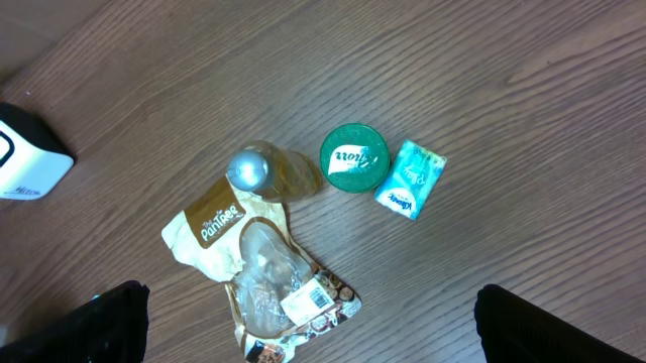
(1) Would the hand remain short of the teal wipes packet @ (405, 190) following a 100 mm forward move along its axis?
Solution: Yes.
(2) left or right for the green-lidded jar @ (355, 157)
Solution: right
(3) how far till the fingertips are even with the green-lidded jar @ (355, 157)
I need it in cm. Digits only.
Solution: 20.9
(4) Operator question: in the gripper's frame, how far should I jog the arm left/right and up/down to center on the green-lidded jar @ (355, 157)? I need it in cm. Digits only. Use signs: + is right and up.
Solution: [3.1, -3.4]
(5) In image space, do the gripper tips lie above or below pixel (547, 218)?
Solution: Below.
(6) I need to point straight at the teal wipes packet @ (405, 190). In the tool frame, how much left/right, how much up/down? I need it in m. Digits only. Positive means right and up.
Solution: [0.090, -0.084]
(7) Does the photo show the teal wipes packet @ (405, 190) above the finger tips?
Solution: Yes.
